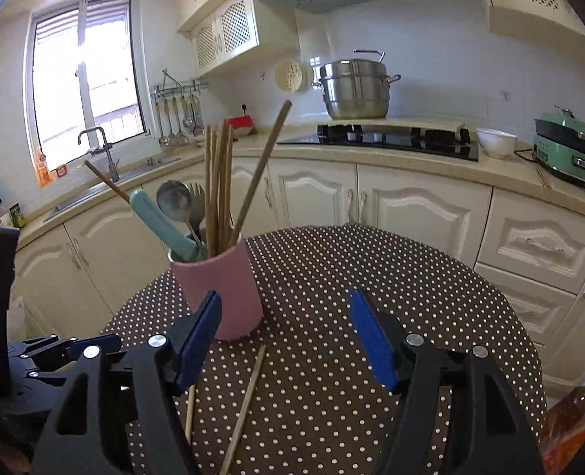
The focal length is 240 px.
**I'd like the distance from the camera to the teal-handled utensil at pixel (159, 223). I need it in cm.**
~18.2 centimeters

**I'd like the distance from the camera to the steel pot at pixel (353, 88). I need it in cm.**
~63.1 centimeters

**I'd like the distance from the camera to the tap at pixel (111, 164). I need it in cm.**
~96.1 centimeters

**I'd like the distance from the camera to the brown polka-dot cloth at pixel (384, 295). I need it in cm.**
~26.8 centimeters

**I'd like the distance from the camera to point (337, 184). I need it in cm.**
~66.7 centimeters

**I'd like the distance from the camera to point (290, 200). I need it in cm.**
~83.8 centimeters

